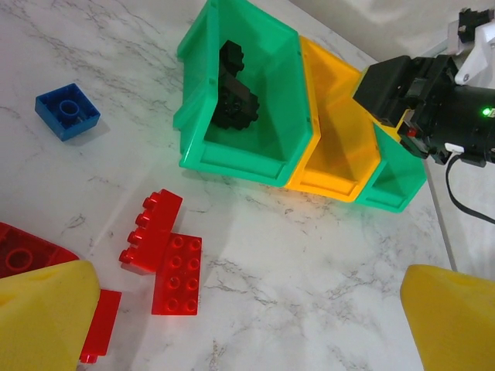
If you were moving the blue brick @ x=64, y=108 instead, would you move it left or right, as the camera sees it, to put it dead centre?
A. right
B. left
A
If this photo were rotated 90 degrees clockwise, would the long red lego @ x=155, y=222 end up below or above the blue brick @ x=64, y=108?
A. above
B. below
B
